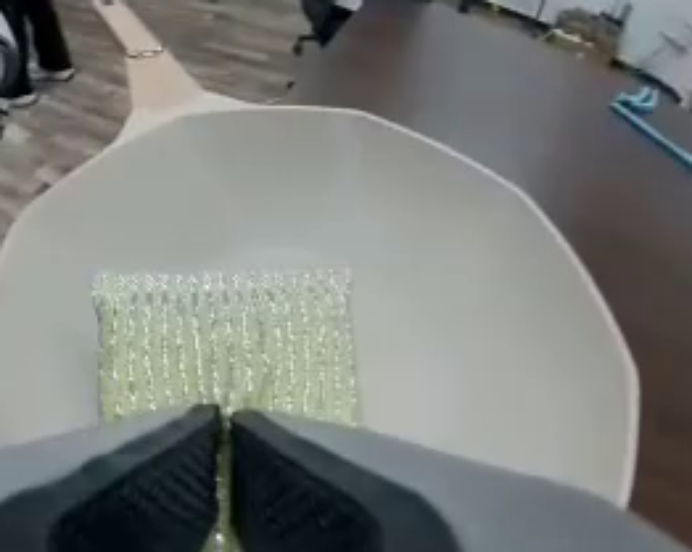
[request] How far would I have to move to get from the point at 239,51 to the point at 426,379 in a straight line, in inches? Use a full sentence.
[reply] The actual distance between the point at 239,51 and the point at 426,379 is close to 93.9in.
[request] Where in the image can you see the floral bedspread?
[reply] There isn't a floral bedspread in this view.
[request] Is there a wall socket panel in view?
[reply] No
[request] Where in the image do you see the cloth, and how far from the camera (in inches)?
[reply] 228,336, 5.2in
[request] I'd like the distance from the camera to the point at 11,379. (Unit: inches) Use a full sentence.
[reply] The point at 11,379 is at a depth of 5.2in.
